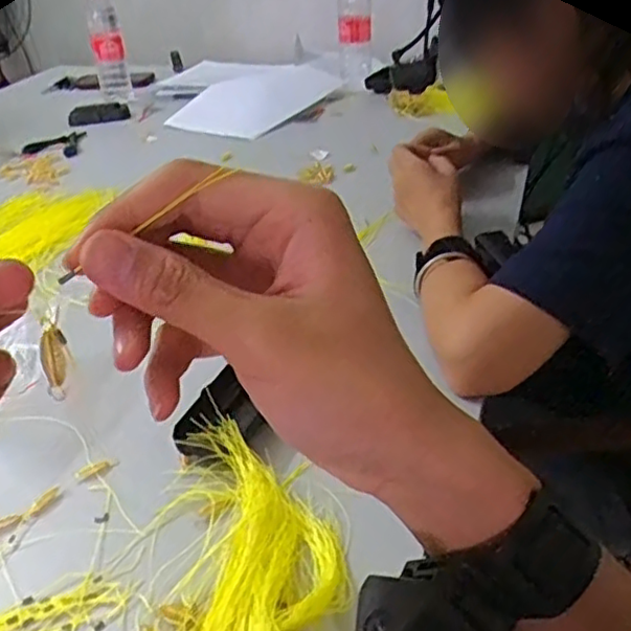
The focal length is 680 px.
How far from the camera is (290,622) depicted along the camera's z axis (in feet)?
1.146

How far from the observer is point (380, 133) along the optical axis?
0.972m

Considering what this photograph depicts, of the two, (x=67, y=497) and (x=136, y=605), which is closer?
(x=136, y=605)

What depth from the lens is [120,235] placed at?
8.52 inches

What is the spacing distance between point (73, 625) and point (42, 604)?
0.084 ft

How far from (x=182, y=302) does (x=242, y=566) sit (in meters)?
0.223

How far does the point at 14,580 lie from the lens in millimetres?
417

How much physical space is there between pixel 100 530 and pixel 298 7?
1.585m

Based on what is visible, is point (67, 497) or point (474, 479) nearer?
point (474, 479)

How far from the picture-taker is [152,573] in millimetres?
409

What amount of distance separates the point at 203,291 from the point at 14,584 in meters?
0.300

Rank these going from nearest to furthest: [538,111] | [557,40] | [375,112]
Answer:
[557,40] < [538,111] < [375,112]

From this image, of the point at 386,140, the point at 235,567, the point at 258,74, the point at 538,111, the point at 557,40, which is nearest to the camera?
the point at 235,567

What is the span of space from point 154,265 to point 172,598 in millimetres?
250

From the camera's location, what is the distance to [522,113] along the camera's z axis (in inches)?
32.68

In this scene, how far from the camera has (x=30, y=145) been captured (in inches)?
41.71

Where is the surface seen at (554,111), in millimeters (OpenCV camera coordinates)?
(267, -228, 756)

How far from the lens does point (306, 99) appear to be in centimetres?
111.4

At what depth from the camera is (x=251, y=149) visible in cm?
100.0

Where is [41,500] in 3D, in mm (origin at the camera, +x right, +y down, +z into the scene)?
(-187, 126, 465)

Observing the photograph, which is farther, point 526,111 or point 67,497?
point 526,111

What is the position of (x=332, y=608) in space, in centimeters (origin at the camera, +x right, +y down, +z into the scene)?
(0.9, 16.5, 38.4)

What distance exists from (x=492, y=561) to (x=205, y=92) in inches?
42.04
